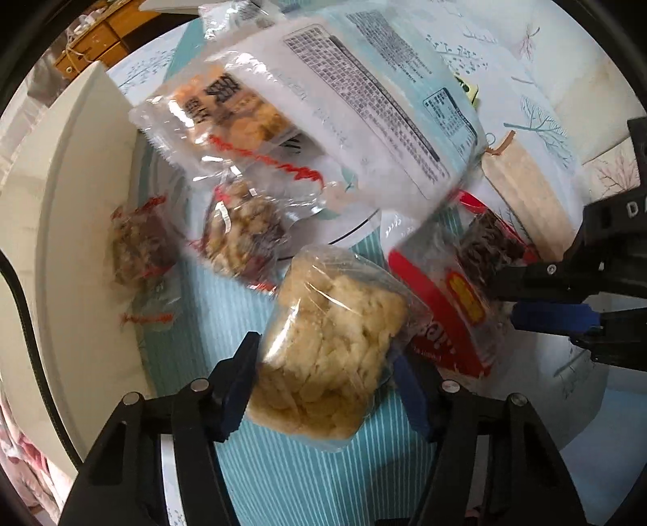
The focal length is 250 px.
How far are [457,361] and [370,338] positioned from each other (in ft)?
0.214

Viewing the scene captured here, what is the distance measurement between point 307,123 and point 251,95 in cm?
4.0

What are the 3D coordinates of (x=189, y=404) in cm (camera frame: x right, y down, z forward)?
(-4.2, 4.1, 6.3)

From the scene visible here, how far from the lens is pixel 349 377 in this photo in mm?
93

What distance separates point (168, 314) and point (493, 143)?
0.244 metres

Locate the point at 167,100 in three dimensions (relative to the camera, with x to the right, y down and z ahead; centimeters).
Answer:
(-8.0, -8.9, 8.6)

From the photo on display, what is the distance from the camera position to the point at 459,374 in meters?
0.117

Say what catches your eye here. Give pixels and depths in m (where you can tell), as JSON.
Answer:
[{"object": "large pale-blue packet", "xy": [364, 117], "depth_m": 0.077}, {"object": "striped teal mat", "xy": [283, 478], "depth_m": 0.116}, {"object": "orange biscuit bag", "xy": [227, 117], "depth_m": 0.091}, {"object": "white wall", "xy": [61, 202]}]

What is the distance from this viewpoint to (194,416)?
0.190 ft

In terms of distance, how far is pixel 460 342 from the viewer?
0.386 ft

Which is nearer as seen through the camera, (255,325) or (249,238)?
(249,238)

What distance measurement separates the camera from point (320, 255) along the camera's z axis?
4.15 inches

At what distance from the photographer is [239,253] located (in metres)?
0.101

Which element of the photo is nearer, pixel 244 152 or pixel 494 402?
pixel 494 402

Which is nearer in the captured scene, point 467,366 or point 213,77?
point 213,77

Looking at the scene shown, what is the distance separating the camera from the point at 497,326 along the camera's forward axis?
0.119m

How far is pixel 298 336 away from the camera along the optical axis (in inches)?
3.71

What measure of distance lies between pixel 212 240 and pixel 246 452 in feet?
0.408
